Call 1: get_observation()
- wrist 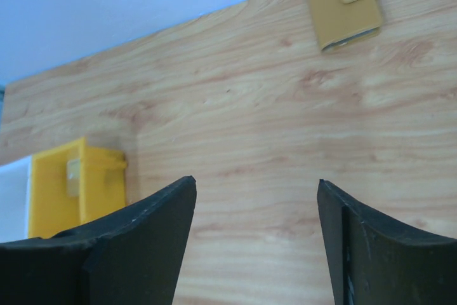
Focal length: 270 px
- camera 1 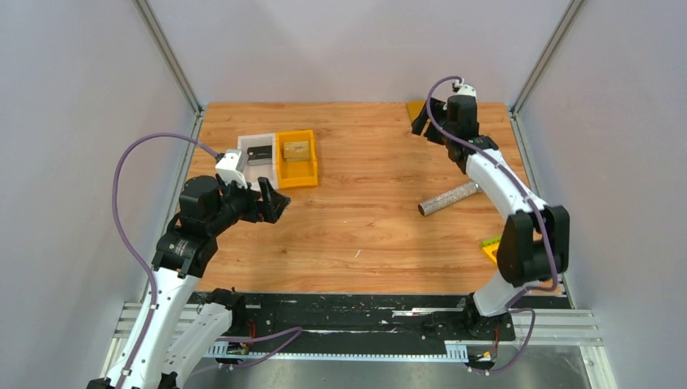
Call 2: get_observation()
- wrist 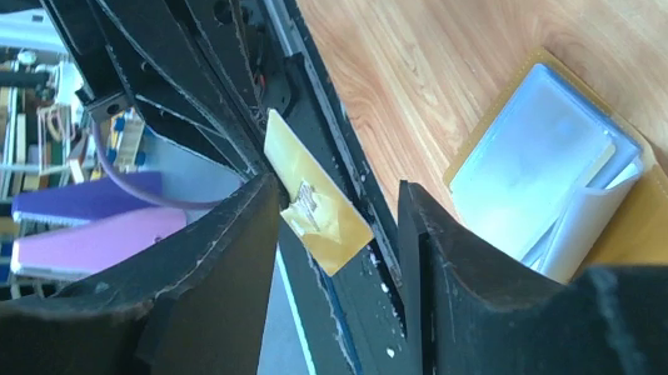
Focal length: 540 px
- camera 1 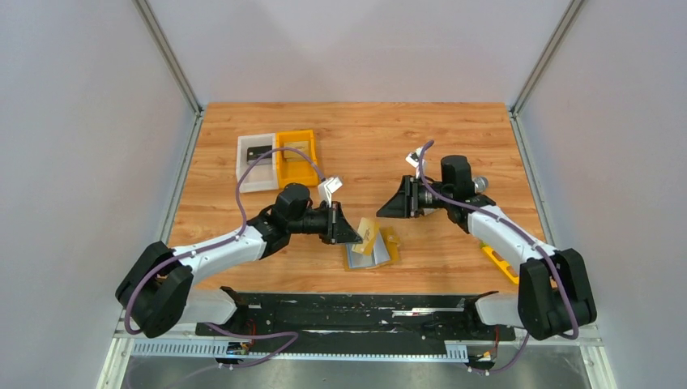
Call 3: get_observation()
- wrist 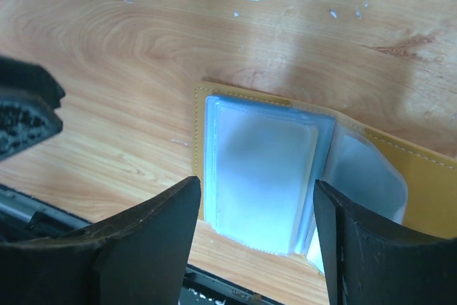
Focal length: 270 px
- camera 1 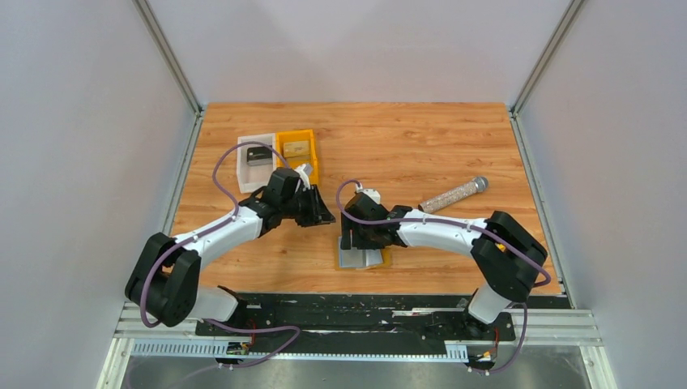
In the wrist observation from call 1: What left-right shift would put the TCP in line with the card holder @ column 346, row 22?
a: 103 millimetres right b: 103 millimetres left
a
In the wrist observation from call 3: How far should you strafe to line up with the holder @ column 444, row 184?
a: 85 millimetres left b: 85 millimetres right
b
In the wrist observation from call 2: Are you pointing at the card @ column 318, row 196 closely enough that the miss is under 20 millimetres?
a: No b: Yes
a
